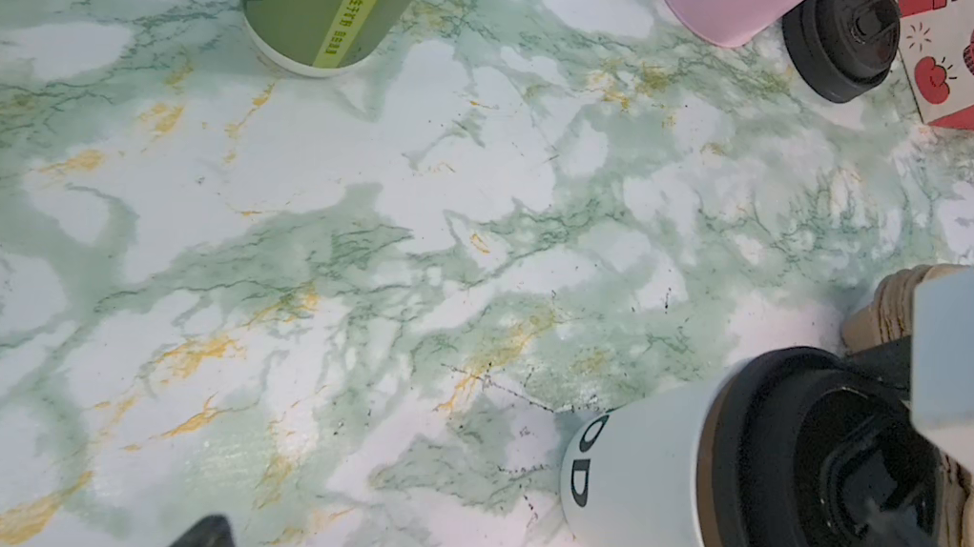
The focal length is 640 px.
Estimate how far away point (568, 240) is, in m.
0.347
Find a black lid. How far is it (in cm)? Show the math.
Pixel: (841, 32)
Edge pixels: (799, 73), (895, 3)
Span in the image = √((895 - 799)² + (73 - 3)²) = 119 px
Physical span ≈ 9.5 cm
Depth = focal length × physical span / span in the image = 640 × 9.5 / 119 = 51.1 cm
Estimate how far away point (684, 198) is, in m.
0.400
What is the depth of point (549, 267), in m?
0.337
